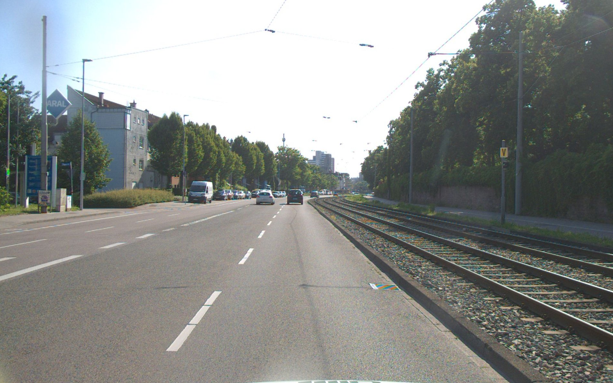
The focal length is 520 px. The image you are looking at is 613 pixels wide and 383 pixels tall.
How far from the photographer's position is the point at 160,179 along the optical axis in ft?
260

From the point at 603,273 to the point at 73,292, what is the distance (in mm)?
9797

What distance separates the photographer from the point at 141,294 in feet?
25.1

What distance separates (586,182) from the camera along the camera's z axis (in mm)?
24334

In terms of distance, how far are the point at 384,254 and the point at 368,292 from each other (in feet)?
14.1

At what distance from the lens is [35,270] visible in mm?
9685

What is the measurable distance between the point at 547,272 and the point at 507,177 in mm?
24630

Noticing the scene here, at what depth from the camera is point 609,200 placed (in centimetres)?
2283

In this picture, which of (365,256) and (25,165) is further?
(25,165)

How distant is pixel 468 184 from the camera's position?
40.9 meters

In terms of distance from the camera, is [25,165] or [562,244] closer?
[562,244]

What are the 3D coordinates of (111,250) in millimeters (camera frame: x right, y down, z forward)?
(-4745, 1378, 12736)

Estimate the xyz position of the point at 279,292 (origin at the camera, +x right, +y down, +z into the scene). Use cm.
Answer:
(-41, 146, 788)

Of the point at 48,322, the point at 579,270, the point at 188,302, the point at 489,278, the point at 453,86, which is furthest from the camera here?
the point at 453,86

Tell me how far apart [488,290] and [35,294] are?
6.98 m

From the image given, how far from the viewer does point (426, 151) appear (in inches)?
2153

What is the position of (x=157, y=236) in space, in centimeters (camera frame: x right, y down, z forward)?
(-482, 139, 1684)

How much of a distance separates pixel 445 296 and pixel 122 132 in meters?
63.5

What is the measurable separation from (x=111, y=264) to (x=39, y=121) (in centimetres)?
3129

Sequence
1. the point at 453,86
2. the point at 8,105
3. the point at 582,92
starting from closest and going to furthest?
the point at 582,92 → the point at 8,105 → the point at 453,86

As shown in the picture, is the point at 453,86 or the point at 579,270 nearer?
the point at 579,270

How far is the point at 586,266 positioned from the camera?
11.1m

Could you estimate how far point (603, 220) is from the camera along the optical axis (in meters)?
23.5
